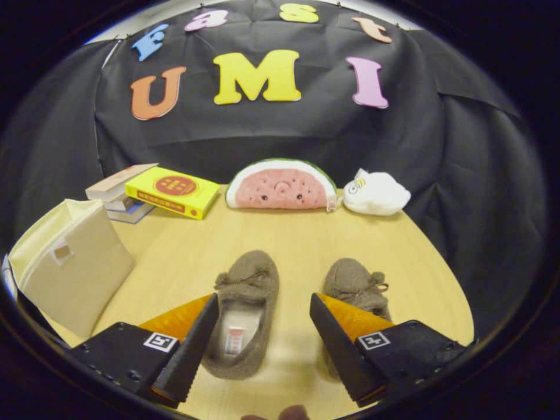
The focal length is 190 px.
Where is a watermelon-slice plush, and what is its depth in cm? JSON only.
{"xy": [281, 185], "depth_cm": 47.3}
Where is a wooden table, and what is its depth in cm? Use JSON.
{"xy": [298, 239], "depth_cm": 40.4}
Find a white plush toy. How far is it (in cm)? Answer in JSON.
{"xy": [375, 192], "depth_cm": 43.4}
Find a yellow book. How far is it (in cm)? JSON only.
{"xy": [173, 191], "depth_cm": 48.9}
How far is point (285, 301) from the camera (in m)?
0.253
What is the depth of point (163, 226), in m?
0.462
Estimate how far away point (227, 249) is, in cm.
37.5
